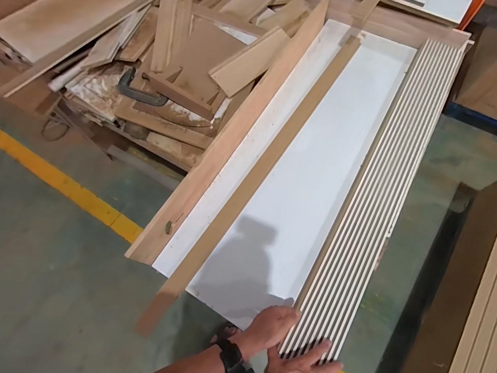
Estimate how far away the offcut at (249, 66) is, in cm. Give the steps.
Endpoints: (217, 85), (286, 34)
Actual size ≈ 30.6 cm
Size in pixels = √((286 − 217)² + (85 − 34)²) = 86 px
Focal length ≈ 260 px
Distance = focal length × actual size / size in pixels = 260 × 30.6 / 86 = 92.5 cm
